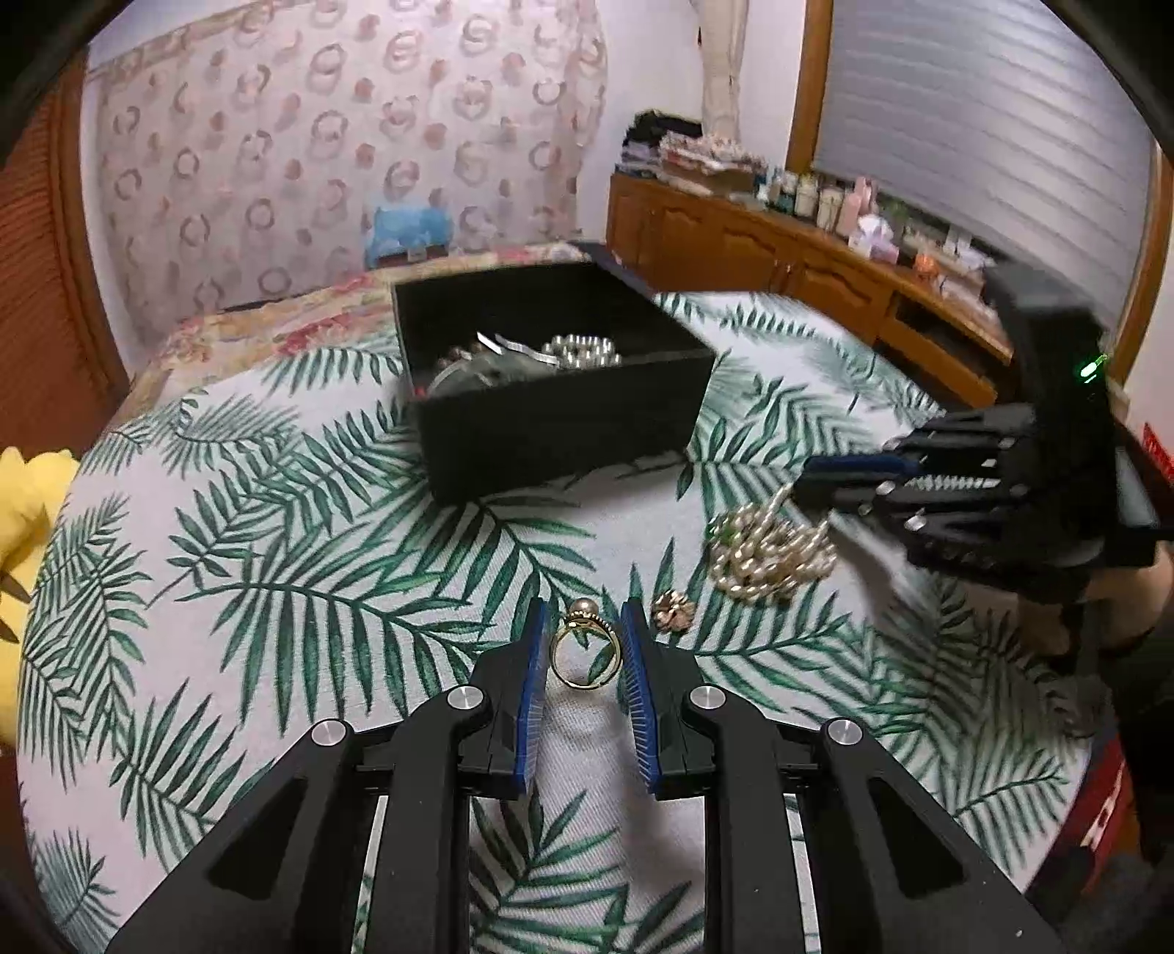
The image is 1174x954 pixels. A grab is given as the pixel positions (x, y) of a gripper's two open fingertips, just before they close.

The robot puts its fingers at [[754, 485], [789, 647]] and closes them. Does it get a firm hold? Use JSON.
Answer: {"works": true}

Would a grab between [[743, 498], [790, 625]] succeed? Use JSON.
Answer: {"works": true}

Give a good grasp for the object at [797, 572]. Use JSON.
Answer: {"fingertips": [[731, 481], [823, 639]]}

